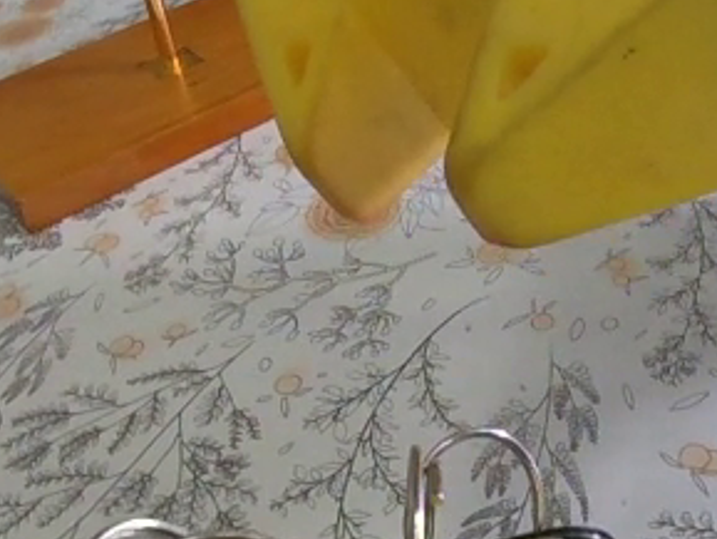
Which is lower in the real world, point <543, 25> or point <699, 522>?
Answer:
Point <699, 522> is lower.
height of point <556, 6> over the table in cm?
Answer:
Its height is 19.1cm.
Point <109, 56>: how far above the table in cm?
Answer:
It's 1.8cm up.
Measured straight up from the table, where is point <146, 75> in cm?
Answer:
Its height is 1.8cm.
